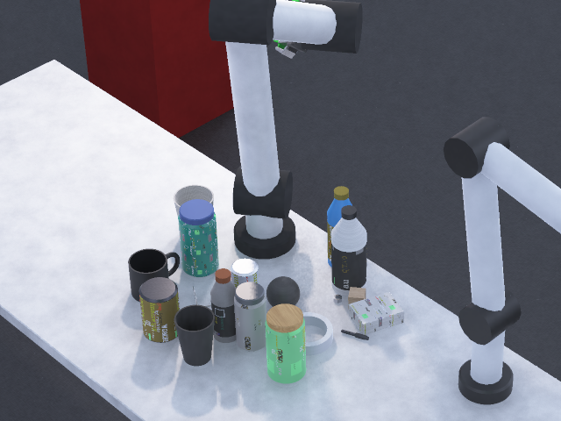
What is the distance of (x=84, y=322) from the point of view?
3.361 m

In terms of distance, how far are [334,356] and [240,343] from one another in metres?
0.181

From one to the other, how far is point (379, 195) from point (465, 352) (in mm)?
1863

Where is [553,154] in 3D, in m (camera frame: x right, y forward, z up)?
(0.835, 5.234, 0.170)

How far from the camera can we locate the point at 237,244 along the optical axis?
11.525 ft

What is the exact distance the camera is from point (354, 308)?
3327 millimetres

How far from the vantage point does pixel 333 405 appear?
10.367 feet

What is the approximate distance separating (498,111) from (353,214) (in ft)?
7.262

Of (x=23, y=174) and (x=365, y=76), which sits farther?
(x=365, y=76)

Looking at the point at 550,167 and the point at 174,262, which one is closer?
the point at 174,262

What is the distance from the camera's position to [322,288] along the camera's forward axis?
3422 mm

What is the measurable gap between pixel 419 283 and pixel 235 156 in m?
0.813

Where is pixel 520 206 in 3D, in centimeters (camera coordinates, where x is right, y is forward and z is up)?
(70.6, 503.7, 1.2)

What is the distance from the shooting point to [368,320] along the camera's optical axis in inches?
129.84

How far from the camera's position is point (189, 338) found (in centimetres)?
320.0

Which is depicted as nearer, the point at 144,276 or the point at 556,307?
the point at 144,276

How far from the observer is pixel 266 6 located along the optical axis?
303.6cm
